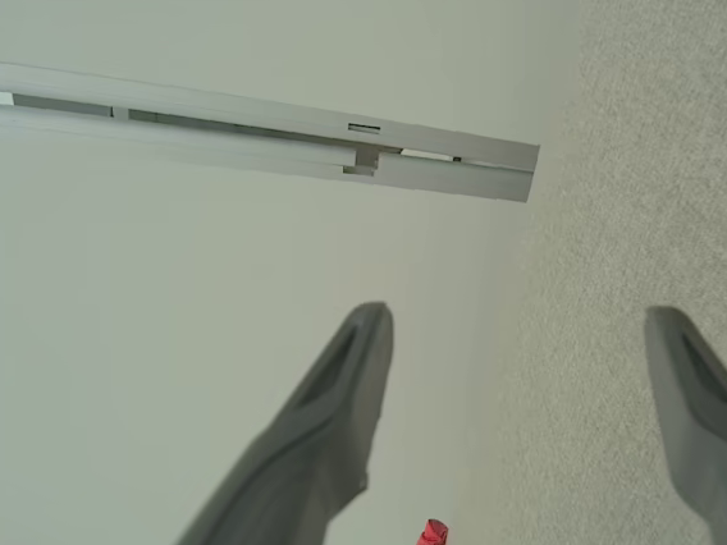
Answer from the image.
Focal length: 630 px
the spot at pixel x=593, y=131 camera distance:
11.6 inches.
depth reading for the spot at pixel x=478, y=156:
29.3 inches.
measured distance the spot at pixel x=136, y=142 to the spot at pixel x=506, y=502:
22.6 inches.
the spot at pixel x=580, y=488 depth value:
10.6 inches.
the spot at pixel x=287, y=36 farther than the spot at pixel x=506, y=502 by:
11.8 inches.
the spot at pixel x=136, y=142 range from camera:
29.8 inches.
